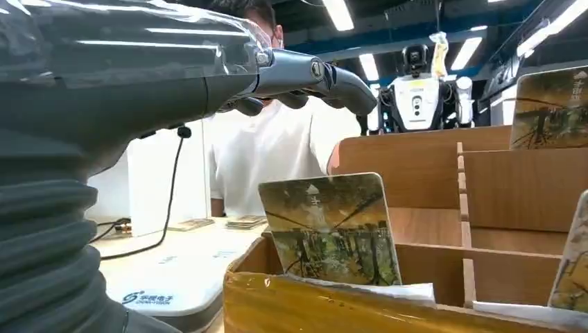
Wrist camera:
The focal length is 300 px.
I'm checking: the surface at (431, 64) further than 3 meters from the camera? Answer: no
